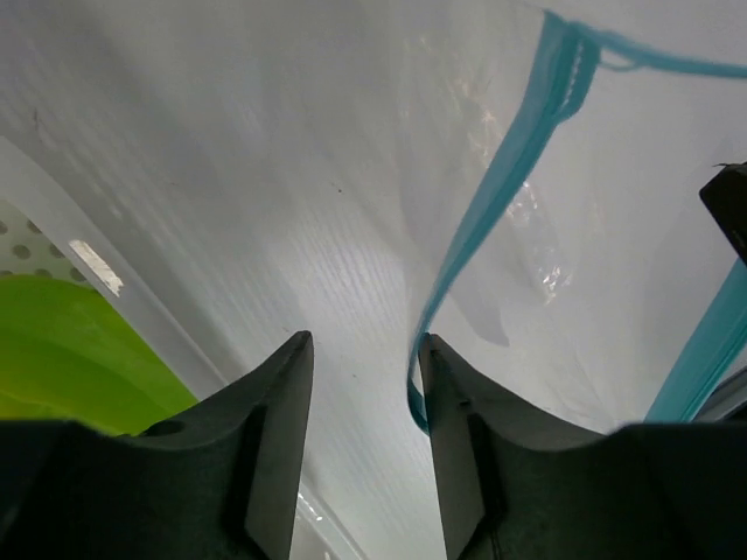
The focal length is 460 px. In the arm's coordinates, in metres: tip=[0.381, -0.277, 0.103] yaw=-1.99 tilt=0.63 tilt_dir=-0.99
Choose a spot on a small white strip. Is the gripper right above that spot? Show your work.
Small white strip: pixel (95, 266)
Spot straight below the gripper: (306, 266)
Gap right in the image ≈ -0.091 m
Gap up in the image ≈ 0.011 m
Image right, in the arm's axes = (cos(yaw), sin(yaw)) = (cos(-1.99), sin(-1.99)) = (-0.407, -0.913)
Image up, in the arm's axes = (-sin(yaw), cos(yaw)) = (0.913, -0.407)
Move = gap right * image right + gap up * image up = -0.091 * (-0.407, -0.913) + 0.011 * (0.913, -0.407) = (0.047, 0.079) m
Target = tip + move = (0.381, -0.277) + (0.047, 0.079) = (0.428, -0.198) m
Distance to move = sqrt(0.047^2 + 0.079^2) = 0.092 m
Lined up (within 0.02 m)? 0.092 >= 0.02, so no
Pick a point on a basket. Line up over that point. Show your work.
Basket: pixel (18, 233)
Spot straight below the gripper: (306, 266)
Gap right in the image ≈ -0.115 m
Gap up in the image ≈ 0.027 m
Image right, in the arm's axes = (cos(yaw), sin(yaw)) = (cos(-1.99), sin(-1.99)) = (-0.407, -0.913)
Image up, in the arm's axes = (-sin(yaw), cos(yaw)) = (0.913, -0.407)
Move = gap right * image right + gap up * image up = -0.115 * (-0.407, -0.913) + 0.027 * (0.913, -0.407) = (0.071, 0.094) m
Target = tip + move = (0.381, -0.277) + (0.071, 0.094) = (0.452, -0.183) m
Distance to move = sqrt(0.071^2 + 0.094^2) = 0.118 m
Already lined up (within 0.02 m)? 0.118 >= 0.02, so no
